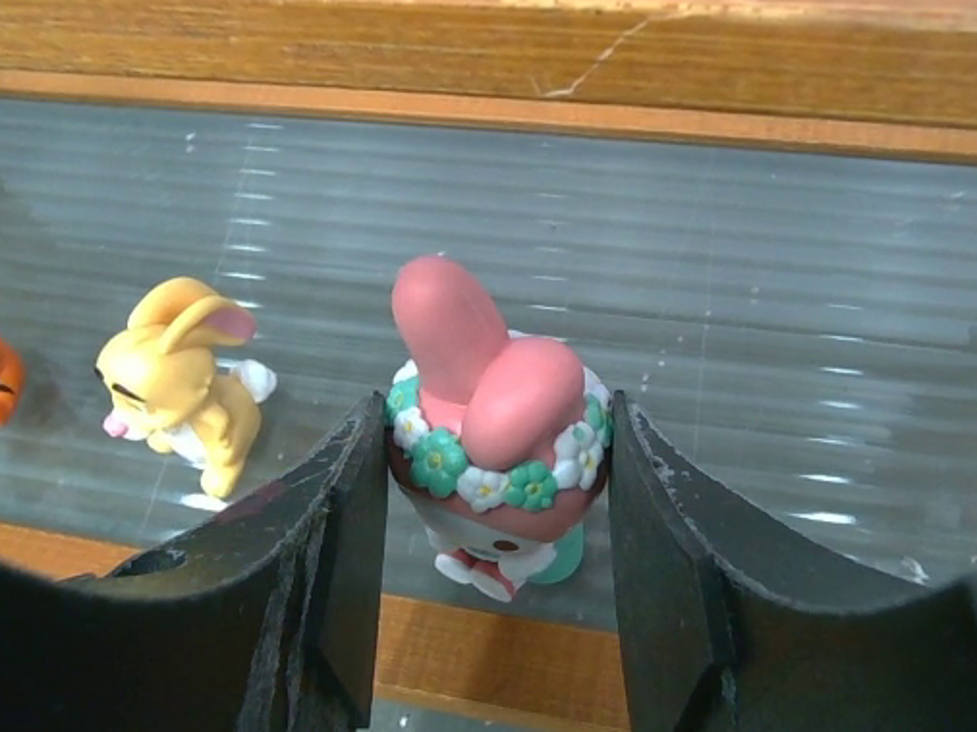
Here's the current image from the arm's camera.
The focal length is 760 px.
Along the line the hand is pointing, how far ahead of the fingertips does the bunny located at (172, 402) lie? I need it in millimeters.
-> 11 millimetres
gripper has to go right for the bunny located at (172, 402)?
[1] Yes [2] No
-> 2
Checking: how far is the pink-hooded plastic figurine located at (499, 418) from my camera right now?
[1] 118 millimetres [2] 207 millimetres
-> 1
